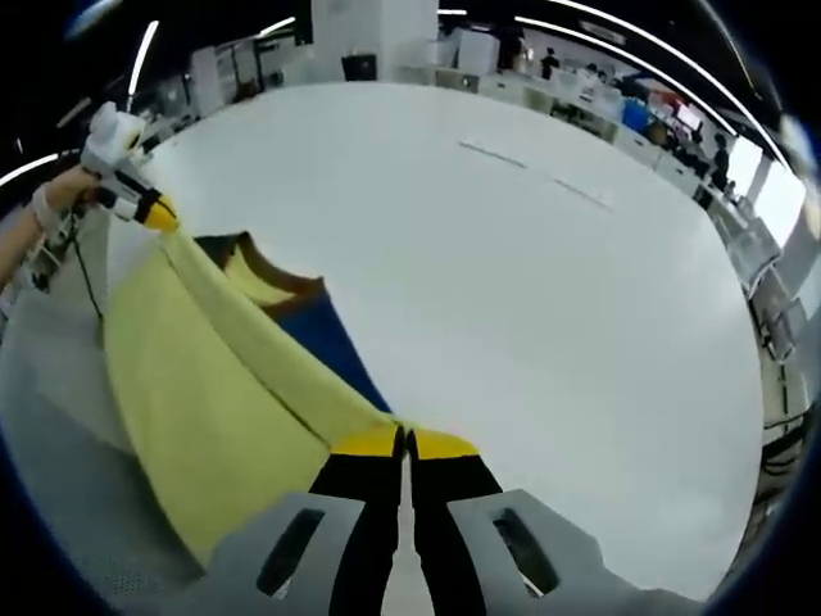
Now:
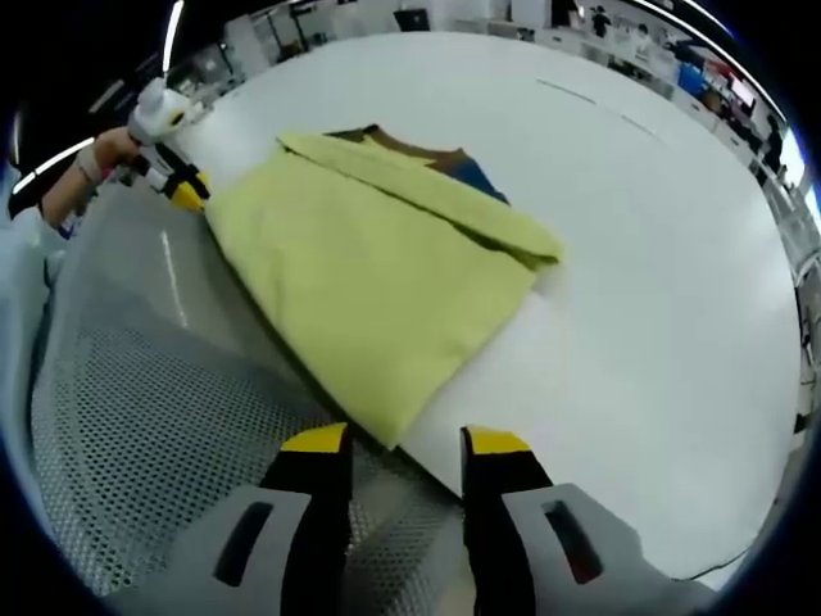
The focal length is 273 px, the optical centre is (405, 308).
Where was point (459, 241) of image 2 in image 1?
[291, 433]
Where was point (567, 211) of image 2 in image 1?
[439, 371]
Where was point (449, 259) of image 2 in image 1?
[278, 457]
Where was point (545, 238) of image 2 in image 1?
hidden
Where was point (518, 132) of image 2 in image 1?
[405, 236]
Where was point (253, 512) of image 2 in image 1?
on the gripper
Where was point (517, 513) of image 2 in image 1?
on the gripper
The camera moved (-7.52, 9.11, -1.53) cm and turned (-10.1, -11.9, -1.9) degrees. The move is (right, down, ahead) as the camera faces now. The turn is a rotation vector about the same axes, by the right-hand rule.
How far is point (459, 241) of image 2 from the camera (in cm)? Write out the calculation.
Match in image 1: (291, 433)
Lens distortion: too large to triangulate
Depth by eye ≈ 17.7 cm
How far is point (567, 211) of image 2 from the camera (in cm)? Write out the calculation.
Match in image 1: (439, 371)
Lens distortion: too large to triangulate
Depth by eye ≈ 18.3 cm
